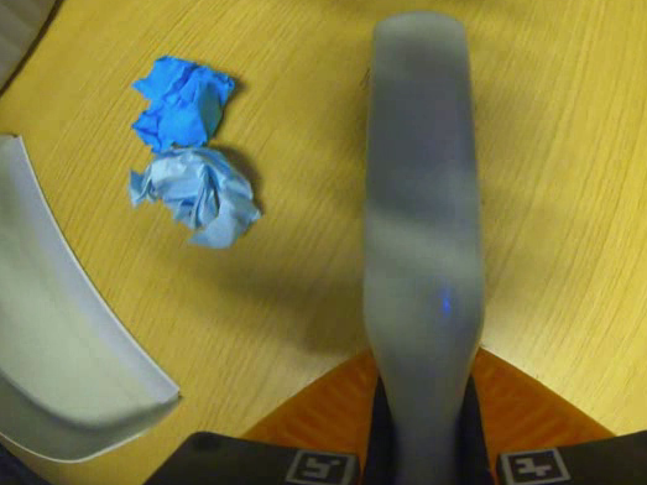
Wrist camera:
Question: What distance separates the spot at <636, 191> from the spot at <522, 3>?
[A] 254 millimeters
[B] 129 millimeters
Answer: [B]

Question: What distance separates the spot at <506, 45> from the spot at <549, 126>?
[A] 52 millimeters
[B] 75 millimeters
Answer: [A]

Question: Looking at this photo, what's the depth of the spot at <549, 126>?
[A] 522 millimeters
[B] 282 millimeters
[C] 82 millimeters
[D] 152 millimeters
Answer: [D]

